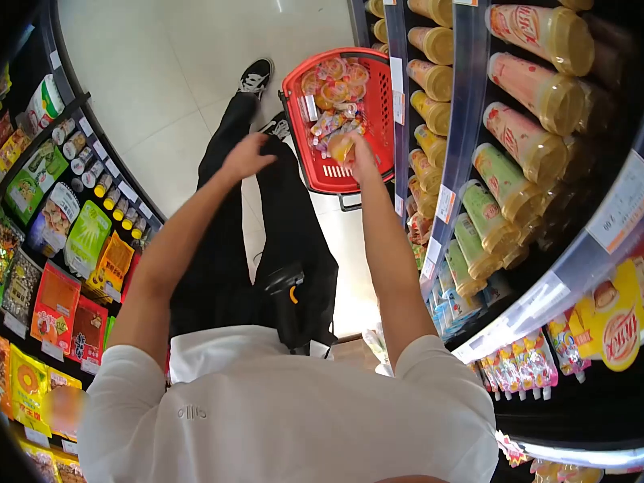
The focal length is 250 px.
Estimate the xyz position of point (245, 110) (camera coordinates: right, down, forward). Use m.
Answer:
(-0.246, -0.407, 0.667)

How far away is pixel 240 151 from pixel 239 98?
1.262ft

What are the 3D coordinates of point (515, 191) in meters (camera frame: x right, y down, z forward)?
(0.275, -0.073, 0.267)

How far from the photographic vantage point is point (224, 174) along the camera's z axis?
0.412 metres

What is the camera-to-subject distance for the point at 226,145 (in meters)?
0.604

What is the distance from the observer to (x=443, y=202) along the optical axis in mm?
464

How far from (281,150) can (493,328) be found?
2.621 ft

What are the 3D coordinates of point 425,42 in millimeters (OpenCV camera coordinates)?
(180, -366, 310)

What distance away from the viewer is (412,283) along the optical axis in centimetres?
37.1

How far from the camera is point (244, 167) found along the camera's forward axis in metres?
0.431

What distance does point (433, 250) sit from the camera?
0.602 metres

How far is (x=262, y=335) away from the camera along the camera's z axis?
0.411 metres

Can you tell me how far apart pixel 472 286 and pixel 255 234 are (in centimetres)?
75.2

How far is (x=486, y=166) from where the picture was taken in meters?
0.319

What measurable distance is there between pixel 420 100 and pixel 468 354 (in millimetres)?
596

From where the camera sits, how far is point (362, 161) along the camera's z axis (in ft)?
1.662

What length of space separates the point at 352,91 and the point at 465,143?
53.4 cm
